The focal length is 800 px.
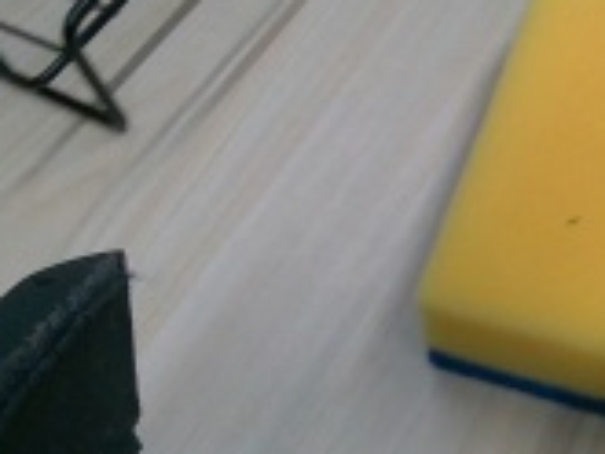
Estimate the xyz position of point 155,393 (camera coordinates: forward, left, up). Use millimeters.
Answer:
(200, 36, -41)

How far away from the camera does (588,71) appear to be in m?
0.182

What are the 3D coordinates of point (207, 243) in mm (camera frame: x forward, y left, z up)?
(221, 25, -5)

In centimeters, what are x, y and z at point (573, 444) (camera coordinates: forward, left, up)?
(17.0, -6.0, -4.8)

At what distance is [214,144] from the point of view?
0.240m

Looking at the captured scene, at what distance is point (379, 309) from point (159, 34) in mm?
130

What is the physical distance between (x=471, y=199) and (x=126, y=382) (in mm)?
97

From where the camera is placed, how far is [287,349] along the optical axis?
0.198 meters

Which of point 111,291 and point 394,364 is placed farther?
point 394,364

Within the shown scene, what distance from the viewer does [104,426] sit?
8.9 centimetres

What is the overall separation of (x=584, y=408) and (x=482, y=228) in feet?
0.156

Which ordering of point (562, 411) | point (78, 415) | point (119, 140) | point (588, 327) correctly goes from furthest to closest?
point (119, 140) > point (562, 411) > point (588, 327) > point (78, 415)

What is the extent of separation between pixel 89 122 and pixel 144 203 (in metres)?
0.040

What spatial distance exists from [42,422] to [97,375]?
0.012 m

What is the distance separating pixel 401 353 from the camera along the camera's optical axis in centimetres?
19.1

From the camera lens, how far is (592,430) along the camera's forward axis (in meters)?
0.171

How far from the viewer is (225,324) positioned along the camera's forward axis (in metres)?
0.207

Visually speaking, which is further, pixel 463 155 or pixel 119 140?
pixel 119 140

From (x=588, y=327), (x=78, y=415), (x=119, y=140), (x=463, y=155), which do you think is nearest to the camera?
(x=78, y=415)

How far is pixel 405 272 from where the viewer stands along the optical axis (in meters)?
0.203

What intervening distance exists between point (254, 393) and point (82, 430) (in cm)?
11.3

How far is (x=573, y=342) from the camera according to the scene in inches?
5.96

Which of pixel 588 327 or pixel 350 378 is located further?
pixel 350 378
